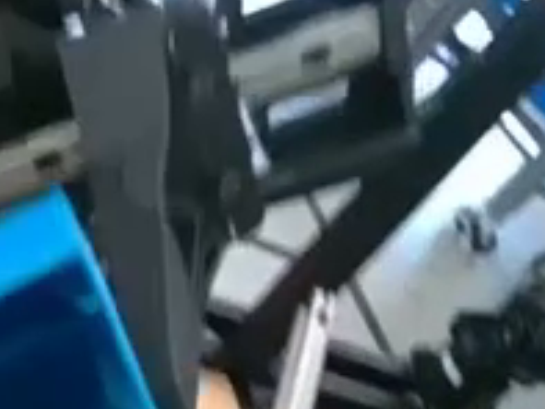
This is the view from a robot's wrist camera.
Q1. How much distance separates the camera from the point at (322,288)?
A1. 67.3 centimetres

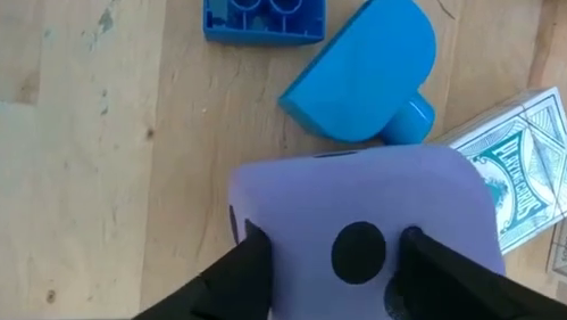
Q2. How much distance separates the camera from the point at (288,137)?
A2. 15.4 centimetres

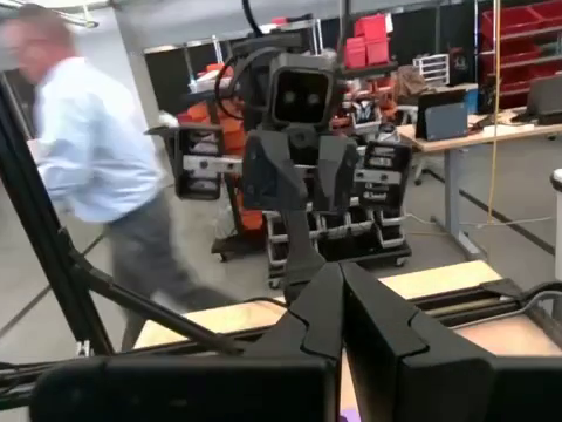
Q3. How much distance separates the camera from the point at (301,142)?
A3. 29.7 centimetres

